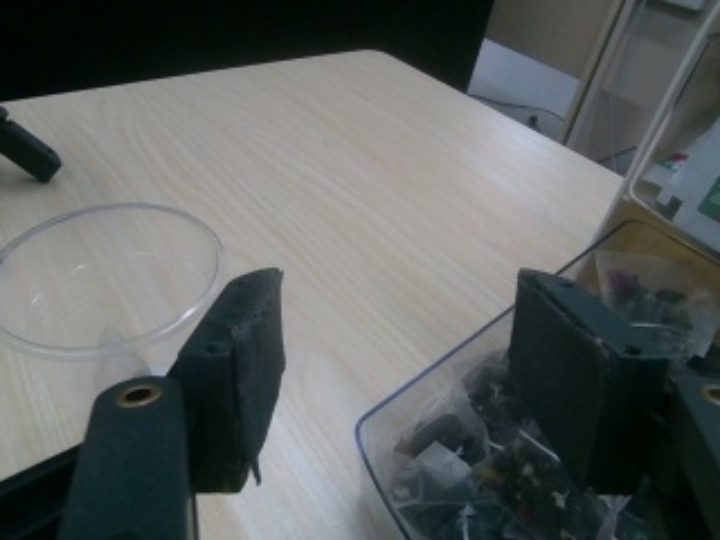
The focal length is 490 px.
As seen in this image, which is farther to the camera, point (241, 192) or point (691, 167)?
point (241, 192)

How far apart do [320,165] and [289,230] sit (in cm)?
8.5

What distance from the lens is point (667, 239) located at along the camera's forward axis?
0.18 m

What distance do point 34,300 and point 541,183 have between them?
0.35 metres

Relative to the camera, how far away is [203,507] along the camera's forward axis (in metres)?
0.19

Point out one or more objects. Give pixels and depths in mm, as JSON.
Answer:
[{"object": "cup", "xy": [102, 280], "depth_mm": 181}, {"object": "small dark packets", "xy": [462, 462], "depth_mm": 175}]

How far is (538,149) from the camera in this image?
43.9 cm

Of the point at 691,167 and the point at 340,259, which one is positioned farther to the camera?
the point at 340,259

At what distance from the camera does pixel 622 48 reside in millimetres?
1325

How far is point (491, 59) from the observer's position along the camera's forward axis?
2.06m

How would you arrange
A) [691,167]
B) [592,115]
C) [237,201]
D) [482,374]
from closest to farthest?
[691,167]
[482,374]
[237,201]
[592,115]

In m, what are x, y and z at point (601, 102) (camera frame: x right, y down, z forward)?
(0.712, -0.494, 1.444)

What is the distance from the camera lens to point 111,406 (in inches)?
2.45

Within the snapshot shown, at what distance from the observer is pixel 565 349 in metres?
0.08

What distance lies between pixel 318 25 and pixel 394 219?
30.24 inches

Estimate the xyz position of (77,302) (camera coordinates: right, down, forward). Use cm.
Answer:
(-10.2, 1.2, 17.5)

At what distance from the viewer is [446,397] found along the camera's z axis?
0.19 metres

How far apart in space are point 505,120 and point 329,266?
10.99 inches
